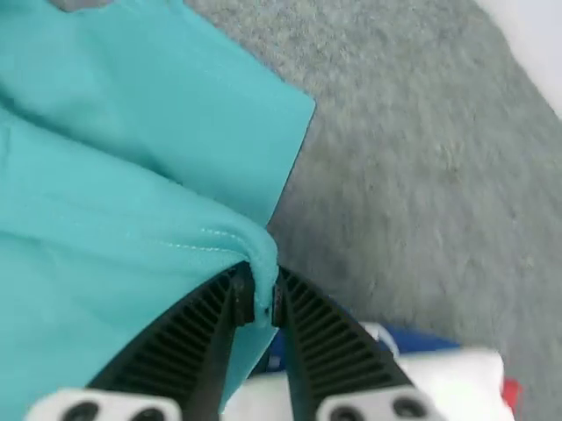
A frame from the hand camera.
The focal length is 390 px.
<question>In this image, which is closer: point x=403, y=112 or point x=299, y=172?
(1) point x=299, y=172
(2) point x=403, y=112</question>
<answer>(1)</answer>
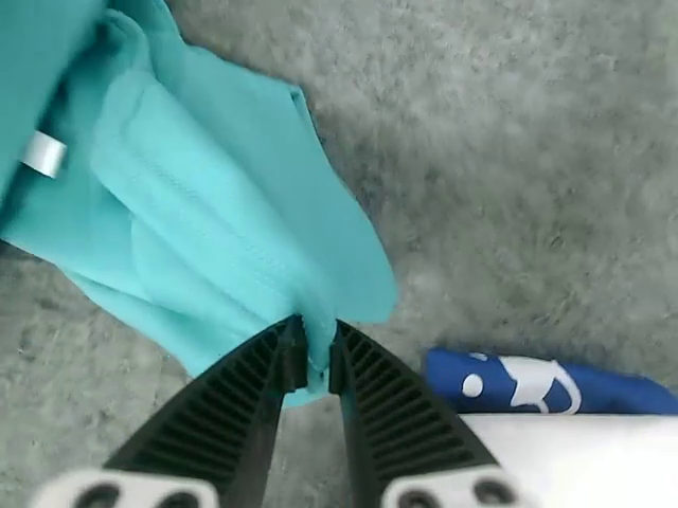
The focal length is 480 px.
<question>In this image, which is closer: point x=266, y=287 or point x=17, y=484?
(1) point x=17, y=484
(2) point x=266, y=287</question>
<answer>(2)</answer>
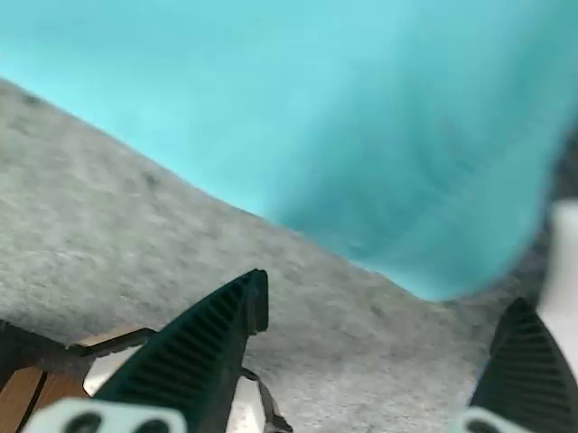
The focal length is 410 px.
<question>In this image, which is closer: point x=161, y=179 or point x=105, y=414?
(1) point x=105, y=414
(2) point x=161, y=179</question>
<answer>(1)</answer>
